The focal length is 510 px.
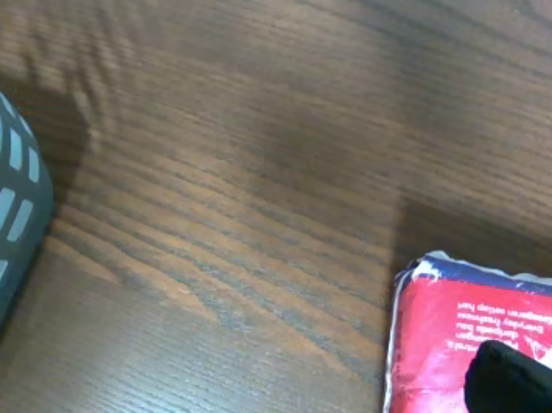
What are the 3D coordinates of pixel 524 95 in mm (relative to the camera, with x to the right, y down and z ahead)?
(142, -64, 304)

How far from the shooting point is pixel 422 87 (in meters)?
0.306

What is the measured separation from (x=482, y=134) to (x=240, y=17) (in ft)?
0.529

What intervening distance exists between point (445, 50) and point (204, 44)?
14.6 cm

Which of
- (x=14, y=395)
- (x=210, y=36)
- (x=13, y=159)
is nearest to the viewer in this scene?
(x=13, y=159)

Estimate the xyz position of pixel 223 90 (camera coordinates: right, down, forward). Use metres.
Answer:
(-0.033, -0.071, 0.306)

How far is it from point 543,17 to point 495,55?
3.8cm

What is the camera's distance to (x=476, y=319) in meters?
0.222

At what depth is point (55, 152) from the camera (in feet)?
0.977

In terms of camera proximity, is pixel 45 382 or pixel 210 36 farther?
pixel 210 36

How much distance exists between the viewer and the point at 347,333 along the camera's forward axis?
0.904ft

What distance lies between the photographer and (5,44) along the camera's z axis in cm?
31.5

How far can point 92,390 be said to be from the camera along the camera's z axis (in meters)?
0.269

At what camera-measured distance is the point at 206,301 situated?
0.914ft

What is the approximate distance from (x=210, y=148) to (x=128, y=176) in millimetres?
52

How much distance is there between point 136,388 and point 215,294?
0.066 m

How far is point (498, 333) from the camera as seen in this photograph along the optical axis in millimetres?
220

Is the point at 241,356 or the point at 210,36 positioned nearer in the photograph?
the point at 241,356

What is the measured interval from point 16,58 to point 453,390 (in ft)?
1.027

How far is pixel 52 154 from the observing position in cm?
29.8

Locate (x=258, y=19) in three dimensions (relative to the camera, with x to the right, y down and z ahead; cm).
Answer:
(-1.1, -11.9, 31.7)

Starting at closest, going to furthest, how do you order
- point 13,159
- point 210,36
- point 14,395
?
1. point 13,159
2. point 14,395
3. point 210,36
